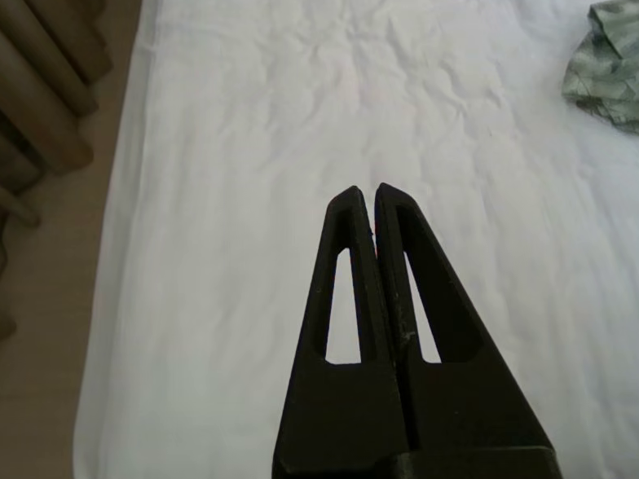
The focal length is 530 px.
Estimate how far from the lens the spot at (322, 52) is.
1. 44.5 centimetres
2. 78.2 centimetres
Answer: 2
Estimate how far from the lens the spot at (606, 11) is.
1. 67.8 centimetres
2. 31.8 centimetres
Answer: 1
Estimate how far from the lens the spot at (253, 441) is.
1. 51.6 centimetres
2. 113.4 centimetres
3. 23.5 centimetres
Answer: 1
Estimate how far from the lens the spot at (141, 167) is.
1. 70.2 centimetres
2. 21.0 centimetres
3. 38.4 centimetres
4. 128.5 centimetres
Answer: 1
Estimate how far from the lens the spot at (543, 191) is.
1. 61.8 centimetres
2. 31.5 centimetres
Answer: 1
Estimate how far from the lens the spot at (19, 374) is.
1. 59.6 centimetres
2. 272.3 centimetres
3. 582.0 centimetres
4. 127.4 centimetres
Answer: 4
